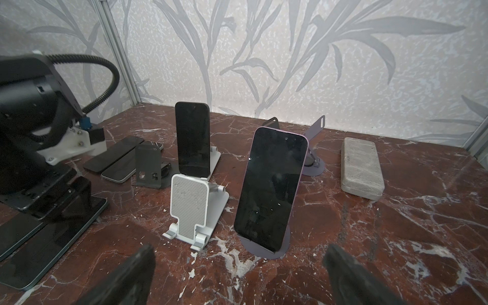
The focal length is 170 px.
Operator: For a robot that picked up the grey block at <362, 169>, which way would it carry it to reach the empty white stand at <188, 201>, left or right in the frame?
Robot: left
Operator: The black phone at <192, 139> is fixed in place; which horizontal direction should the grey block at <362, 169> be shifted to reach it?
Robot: left
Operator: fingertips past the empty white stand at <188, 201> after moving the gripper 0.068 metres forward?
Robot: no
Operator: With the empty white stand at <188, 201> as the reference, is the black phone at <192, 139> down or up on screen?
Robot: up
